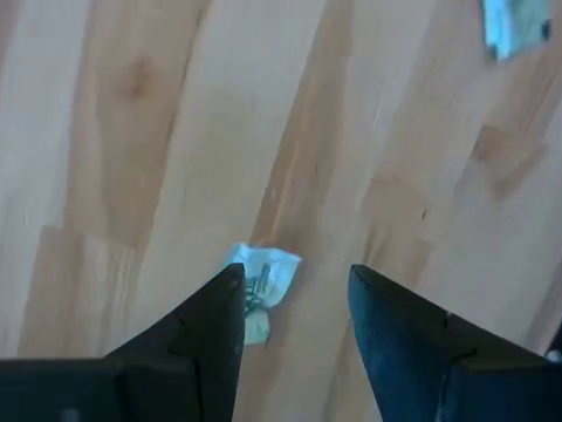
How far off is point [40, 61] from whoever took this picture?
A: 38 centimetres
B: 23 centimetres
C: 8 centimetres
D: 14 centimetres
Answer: D
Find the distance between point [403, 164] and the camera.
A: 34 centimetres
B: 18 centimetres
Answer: B
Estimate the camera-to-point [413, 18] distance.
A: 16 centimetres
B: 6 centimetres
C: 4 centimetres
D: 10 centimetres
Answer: A
